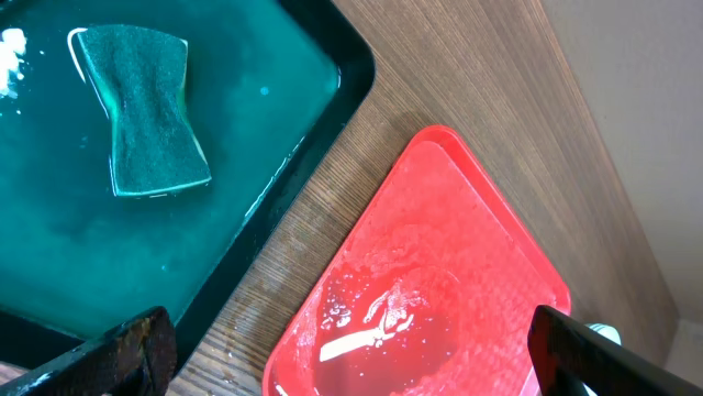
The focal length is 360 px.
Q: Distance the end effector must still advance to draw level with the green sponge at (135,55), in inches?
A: 5.2 inches.
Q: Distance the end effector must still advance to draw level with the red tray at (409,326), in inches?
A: 7.7 inches.
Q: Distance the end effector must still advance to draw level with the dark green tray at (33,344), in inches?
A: 2.5 inches.
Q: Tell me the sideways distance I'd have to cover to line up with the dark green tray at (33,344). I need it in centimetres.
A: Left: 16.8 centimetres.
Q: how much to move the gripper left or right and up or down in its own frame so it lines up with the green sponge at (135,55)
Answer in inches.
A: Left: 4.5 inches, up: 2.3 inches.
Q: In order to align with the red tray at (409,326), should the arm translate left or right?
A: Right.
